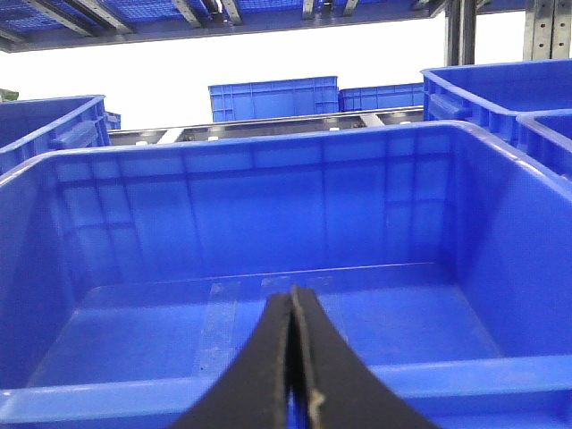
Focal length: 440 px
The camera is separated from the spot at (x=476, y=254) by 40.8 centimetres.
Seen from the camera, the spot at (x=293, y=248) lies further off than the spot at (x=198, y=362) by about 8.9 centimetres.
Looking through the camera, the spot at (x=554, y=15) is about 120.4 centimetres away.
The distance from the camera to the spot at (x=54, y=244) is 44.1 centimetres.
The distance from the camera to the spot at (x=547, y=34) is 121.6 centimetres.
The spot at (x=207, y=227) lies at roughly 47.1 centimetres from the camera.
